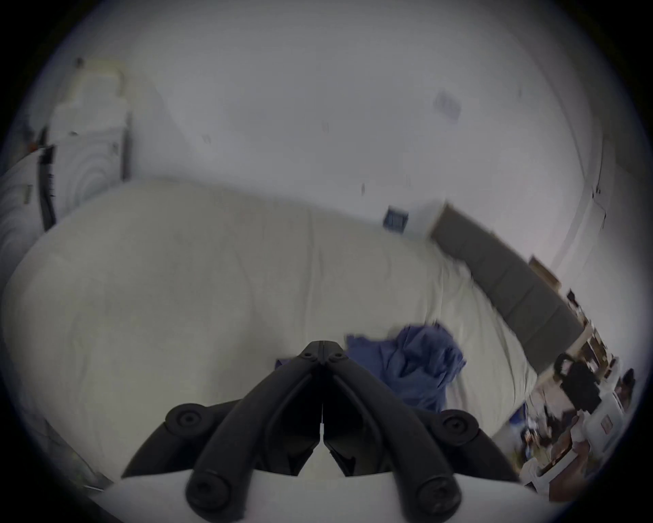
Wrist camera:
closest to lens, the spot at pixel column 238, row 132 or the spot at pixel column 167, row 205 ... the spot at pixel column 167, row 205
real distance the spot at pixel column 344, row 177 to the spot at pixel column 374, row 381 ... 111 cm
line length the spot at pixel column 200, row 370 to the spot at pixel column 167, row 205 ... 63 cm
